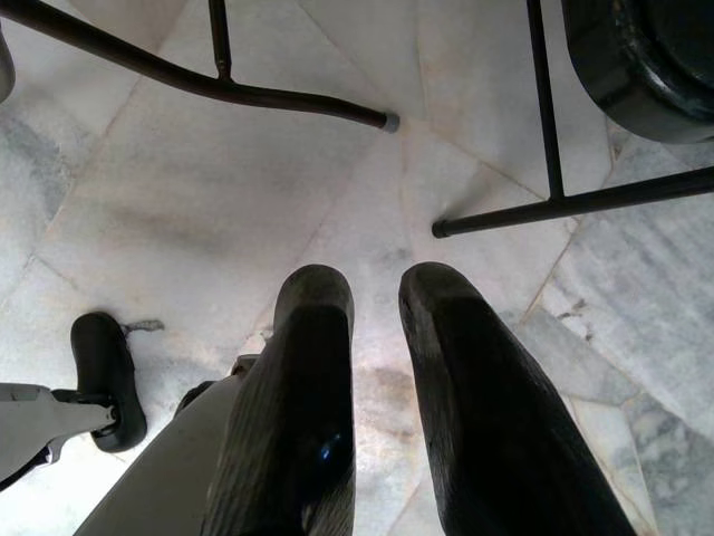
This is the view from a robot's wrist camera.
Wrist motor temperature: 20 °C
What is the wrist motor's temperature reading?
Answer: 20 °C
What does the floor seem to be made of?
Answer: Marble or stone tiles
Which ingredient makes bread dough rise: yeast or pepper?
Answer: Yeast
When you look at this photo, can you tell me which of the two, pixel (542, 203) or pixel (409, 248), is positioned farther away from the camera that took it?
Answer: Pixel (409, 248) is farther.
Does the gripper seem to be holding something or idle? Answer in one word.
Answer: Idle
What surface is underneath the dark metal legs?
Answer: The tiled floor
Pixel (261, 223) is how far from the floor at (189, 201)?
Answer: I get 0.108 metres.
